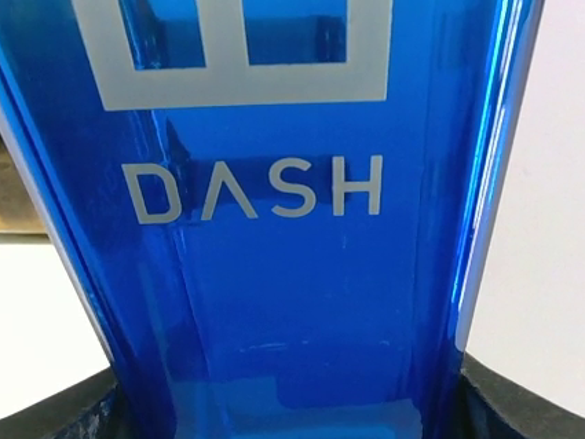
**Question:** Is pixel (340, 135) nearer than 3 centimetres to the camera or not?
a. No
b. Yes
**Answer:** a

